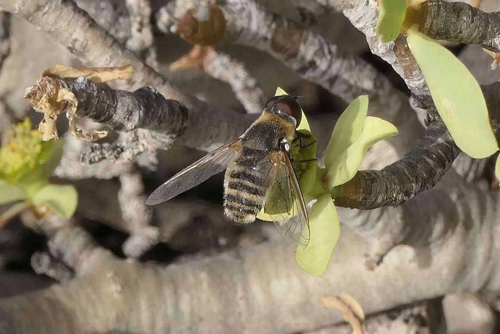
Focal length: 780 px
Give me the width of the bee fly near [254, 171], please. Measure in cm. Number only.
1.6

